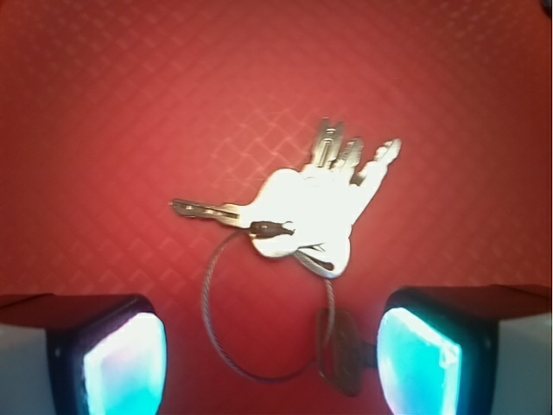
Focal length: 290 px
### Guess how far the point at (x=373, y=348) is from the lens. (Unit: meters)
approx. 0.104 m

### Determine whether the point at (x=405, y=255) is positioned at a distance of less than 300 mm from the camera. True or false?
true

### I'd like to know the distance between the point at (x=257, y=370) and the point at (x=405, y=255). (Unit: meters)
approx. 0.071 m

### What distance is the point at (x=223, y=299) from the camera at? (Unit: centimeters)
approx. 10.6 cm

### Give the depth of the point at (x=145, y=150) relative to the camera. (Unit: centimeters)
approx. 11.0 cm

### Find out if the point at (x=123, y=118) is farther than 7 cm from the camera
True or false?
true

